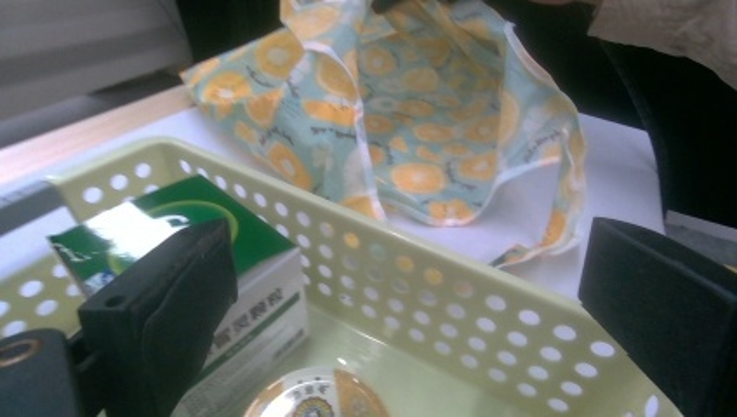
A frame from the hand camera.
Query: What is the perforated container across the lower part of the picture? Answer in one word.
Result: Basket
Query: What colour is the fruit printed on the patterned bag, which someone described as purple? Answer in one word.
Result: Orange
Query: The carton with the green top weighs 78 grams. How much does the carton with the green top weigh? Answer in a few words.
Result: 78 grams
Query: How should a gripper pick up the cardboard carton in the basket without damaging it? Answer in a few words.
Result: Grip opposite sides gently, without crushing
Query: Of the spot at pixel <379, 136> and the spot at pixel <491, 211>, which is a longer way from the camera?
Result: The spot at pixel <379, 136>
